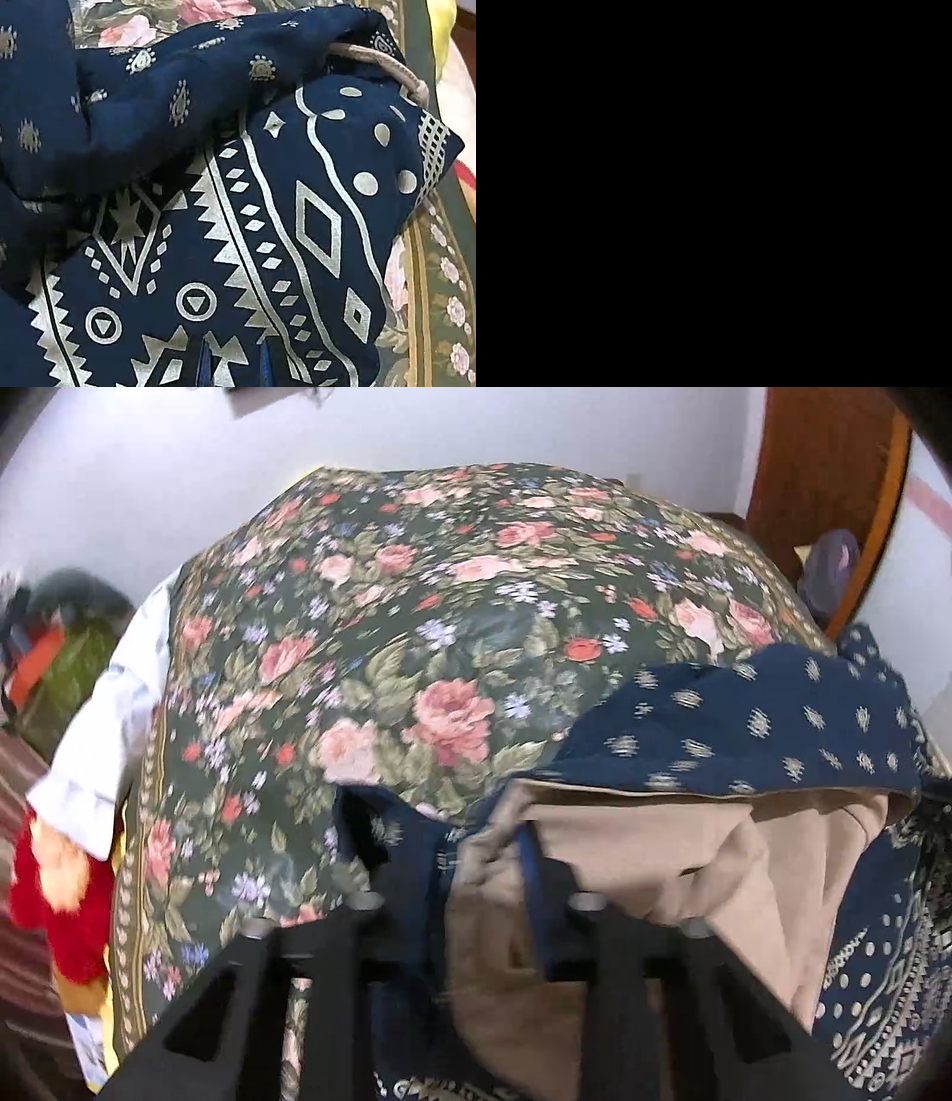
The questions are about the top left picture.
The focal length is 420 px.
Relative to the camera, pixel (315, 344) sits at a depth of 11.1 cm.
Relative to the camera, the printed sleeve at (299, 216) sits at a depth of 12.2 cm.
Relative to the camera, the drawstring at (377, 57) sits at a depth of 15.1 cm.
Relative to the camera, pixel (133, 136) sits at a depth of 11.3 cm.
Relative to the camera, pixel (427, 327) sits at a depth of 13.3 cm.
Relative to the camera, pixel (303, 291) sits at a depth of 11.5 cm.
